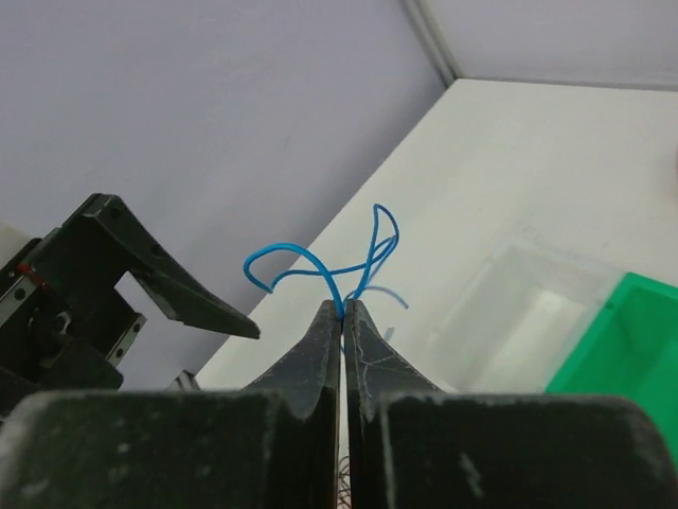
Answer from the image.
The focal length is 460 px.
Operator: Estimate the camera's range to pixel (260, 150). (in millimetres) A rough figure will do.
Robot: 730
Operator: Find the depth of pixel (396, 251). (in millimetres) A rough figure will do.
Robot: 656
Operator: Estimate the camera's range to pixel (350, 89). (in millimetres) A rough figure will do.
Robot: 775
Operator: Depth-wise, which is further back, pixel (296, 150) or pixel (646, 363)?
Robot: pixel (296, 150)
